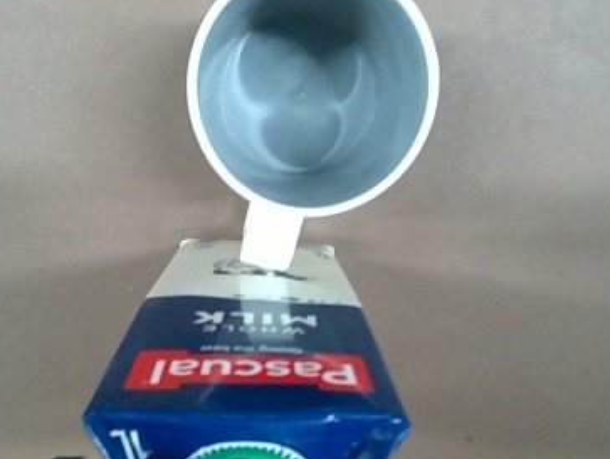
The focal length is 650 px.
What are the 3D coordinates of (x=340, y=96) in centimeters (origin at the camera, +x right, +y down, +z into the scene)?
(1.6, -6.0, 29.8)

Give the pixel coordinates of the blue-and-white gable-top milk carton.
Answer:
[247, 406]

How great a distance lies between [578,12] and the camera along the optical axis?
303mm

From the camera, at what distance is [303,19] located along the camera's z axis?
28.1cm

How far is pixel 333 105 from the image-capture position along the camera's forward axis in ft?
0.981

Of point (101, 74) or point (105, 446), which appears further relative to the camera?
point (101, 74)

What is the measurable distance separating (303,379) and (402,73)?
0.459ft

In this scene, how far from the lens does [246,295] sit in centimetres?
19.4

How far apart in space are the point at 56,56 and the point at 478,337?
0.792 ft

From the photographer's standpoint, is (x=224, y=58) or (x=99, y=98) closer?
(x=224, y=58)

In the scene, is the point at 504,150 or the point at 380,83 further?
the point at 504,150

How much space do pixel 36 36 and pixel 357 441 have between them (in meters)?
0.248

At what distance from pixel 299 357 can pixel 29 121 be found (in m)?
0.211

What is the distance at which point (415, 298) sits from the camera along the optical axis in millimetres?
322

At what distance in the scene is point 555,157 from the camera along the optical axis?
31.4 centimetres

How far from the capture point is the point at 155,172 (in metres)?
0.305

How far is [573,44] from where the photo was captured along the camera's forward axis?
1.002ft

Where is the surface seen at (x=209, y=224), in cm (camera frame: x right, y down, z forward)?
(-4.6, -0.2, 31.0)
